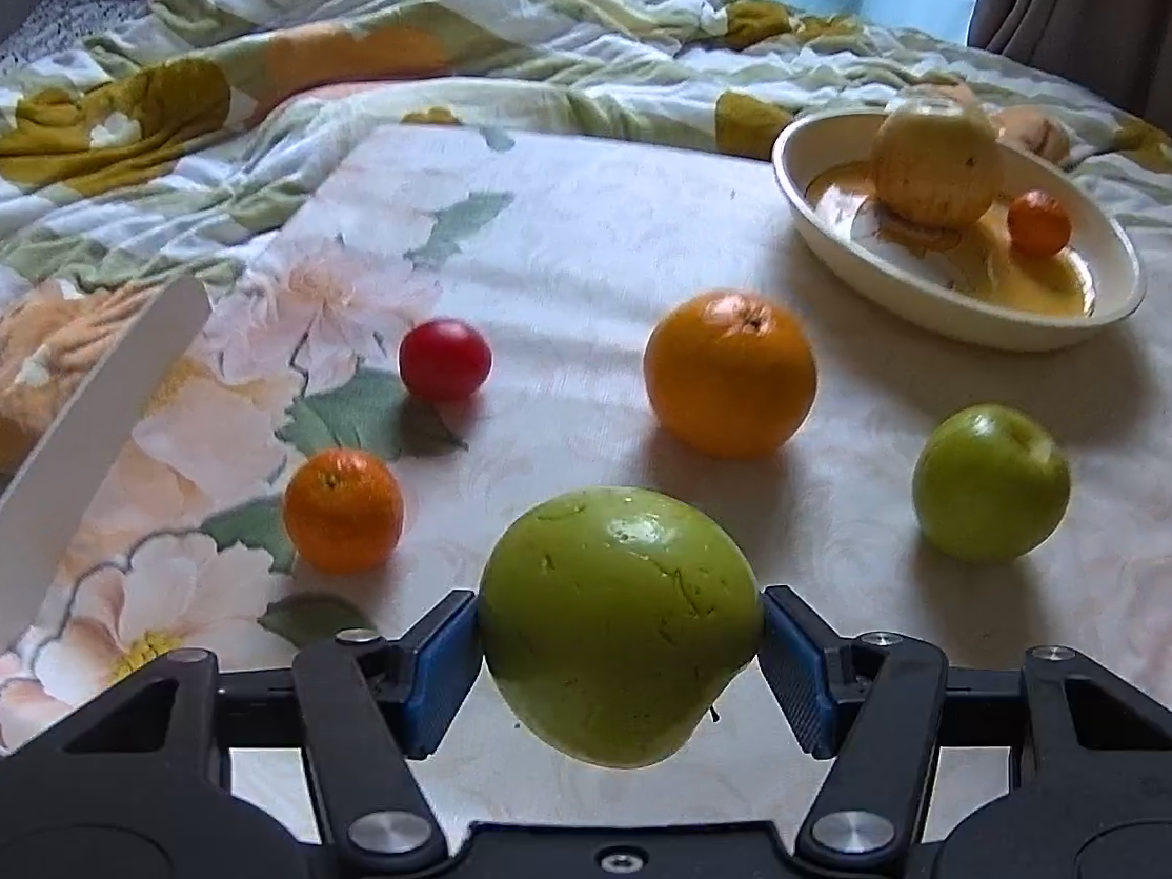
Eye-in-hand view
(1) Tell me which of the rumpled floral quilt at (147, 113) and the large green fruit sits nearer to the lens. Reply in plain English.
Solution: Of the rumpled floral quilt and the large green fruit, the shallower in depth is the large green fruit.
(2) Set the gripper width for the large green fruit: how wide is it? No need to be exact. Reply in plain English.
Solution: Measured across, the large green fruit comes to 44 mm.
